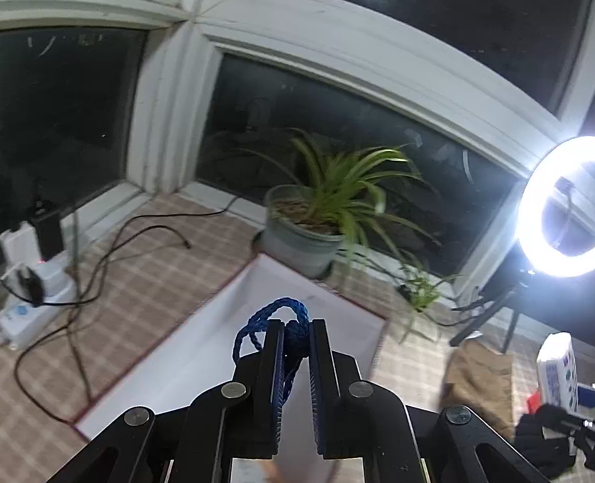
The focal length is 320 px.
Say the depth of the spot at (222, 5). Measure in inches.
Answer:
Approx. 16.6 inches.
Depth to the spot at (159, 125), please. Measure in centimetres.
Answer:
Approx. 52.3 centimetres.
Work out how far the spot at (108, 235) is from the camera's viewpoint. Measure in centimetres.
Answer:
Approx. 46.4 centimetres.
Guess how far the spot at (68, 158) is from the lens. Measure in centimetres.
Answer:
Approx. 38.4 centimetres.
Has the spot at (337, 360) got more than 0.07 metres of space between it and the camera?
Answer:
Yep.
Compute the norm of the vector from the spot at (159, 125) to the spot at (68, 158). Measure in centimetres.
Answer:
Approx. 19.0 centimetres.
